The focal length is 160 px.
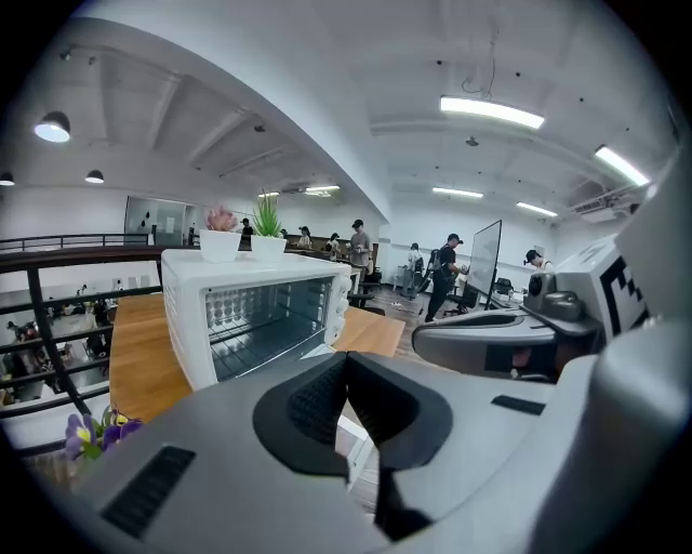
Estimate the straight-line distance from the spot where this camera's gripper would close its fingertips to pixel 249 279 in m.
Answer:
0.174

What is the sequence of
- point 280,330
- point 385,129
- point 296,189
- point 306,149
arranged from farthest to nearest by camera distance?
1. point 296,189
2. point 385,129
3. point 306,149
4. point 280,330

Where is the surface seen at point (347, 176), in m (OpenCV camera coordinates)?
(0.046, -1.430, 2.203)

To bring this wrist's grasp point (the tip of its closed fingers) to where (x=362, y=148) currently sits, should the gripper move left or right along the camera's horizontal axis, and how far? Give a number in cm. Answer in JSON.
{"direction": "right", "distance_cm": 30.1}

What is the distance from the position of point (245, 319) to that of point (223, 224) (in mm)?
374

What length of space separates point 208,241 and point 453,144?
4.073 m

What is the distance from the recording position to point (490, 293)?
1.504 m

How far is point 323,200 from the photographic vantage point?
5.399 metres

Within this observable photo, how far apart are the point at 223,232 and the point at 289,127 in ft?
5.270

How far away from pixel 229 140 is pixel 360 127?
298.5 cm

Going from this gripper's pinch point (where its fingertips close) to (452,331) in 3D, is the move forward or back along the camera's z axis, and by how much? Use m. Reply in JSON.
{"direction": "back", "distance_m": 0.024}

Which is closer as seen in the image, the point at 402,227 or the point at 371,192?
the point at 371,192

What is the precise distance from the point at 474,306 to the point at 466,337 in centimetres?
366.8

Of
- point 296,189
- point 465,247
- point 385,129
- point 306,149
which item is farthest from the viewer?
point 296,189

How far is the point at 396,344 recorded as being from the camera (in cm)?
56.9

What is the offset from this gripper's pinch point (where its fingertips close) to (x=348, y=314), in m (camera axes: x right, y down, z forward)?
(0.013, 0.152, 0.694)

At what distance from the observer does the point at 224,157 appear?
3.283 metres

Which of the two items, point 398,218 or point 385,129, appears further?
point 398,218

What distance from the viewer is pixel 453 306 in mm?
3526

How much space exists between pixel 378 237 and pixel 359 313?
466.3cm

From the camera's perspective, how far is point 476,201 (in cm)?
393.3

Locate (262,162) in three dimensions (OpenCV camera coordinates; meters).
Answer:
(-2.304, -3.106, 3.769)

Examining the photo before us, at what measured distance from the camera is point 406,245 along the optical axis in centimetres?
493.4

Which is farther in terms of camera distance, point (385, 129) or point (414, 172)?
point (414, 172)

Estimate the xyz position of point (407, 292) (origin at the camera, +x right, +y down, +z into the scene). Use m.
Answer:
(1.801, 0.551, 4.506)

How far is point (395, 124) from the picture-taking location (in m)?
2.242

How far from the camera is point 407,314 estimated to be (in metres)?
3.043
